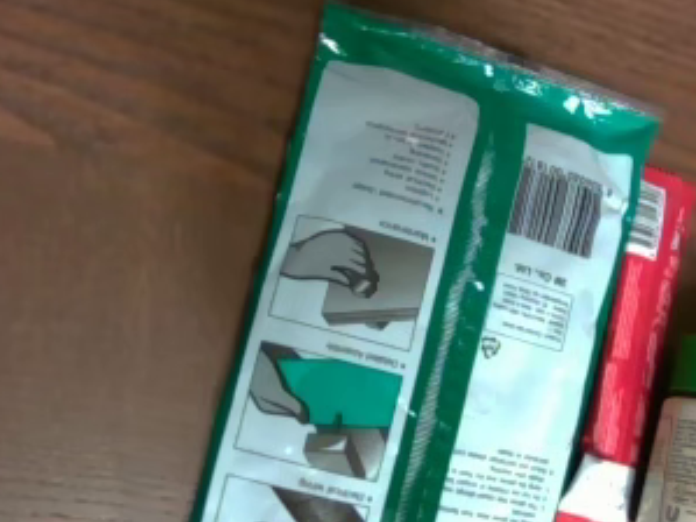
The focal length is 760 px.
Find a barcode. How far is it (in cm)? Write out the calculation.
Pixel: (557, 199)
Edge pixels: (545, 242), (568, 174)
Size in the image = √((568 - 545)² + (242 - 174)²) = 72 px
Actual size ≈ 2.9 cm
Depth = focal length × actual size / size in the image = 760 × 2.9 / 72 = 30.6 cm
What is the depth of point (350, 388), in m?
0.266
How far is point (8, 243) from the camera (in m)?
0.256
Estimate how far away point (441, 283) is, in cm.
27.6
